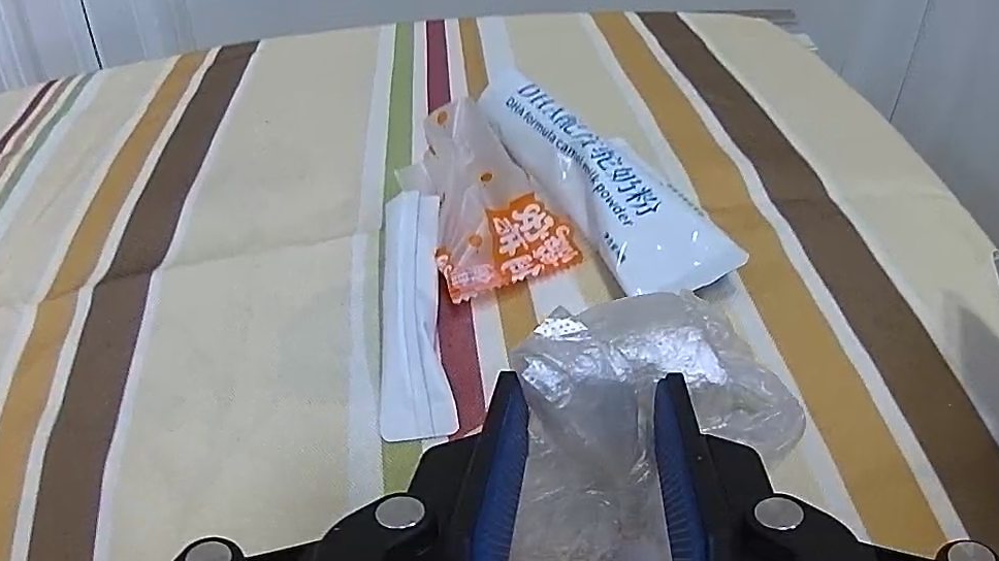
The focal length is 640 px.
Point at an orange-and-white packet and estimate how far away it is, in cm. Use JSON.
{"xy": [496, 234], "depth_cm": 21.6}
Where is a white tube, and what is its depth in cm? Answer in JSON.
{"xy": [656, 243], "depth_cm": 21.4}
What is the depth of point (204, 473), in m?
0.15
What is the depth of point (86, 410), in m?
0.16
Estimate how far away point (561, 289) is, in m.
0.22
